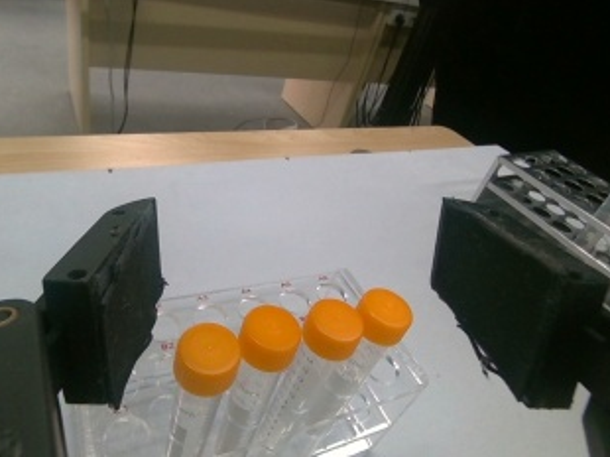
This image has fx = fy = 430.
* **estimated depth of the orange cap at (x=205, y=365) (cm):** 13.0
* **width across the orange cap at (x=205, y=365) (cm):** 1.9
